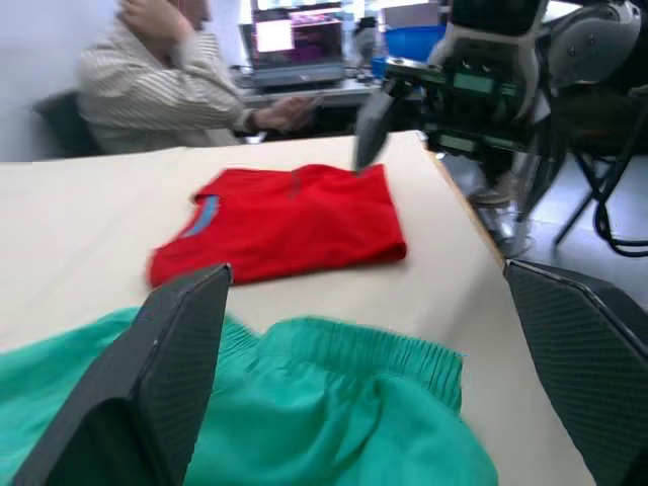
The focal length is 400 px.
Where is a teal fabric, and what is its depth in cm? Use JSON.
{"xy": [320, 402], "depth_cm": 18.8}
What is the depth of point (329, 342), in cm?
23.5
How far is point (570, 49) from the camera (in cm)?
27.9
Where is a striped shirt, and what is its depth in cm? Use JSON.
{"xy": [140, 105], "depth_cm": 88.1}
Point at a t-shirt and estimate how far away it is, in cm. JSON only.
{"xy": [270, 223], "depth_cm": 39.3}
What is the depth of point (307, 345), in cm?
23.5
